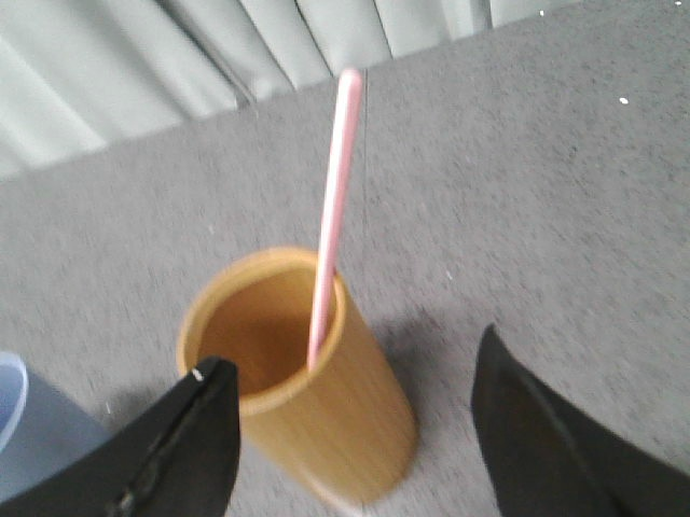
if the hand moves 20 centimetres straight ahead, does it still fall short of the chopstick at <330, 214>
Yes or no? -> No
